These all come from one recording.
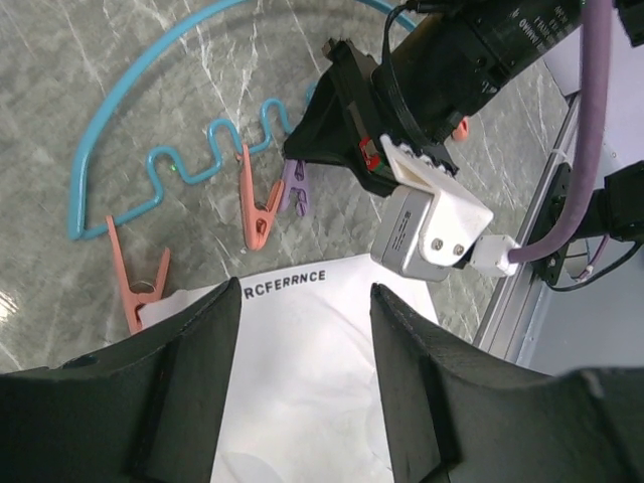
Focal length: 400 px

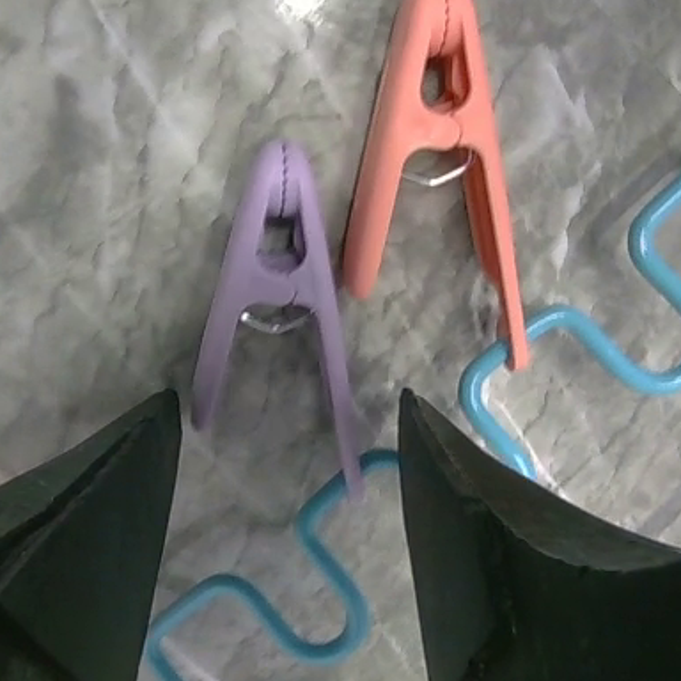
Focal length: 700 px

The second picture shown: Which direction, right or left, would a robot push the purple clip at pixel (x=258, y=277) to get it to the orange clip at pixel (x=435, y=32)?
right
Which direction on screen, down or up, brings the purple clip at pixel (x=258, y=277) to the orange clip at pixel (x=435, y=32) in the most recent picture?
up
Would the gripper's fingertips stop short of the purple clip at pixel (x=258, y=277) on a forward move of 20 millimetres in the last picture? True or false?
false
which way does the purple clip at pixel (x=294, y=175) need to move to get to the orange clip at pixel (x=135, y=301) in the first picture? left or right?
left
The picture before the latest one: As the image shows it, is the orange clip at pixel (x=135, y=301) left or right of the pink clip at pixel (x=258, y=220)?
left
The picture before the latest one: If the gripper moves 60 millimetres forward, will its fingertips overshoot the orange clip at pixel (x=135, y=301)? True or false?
true
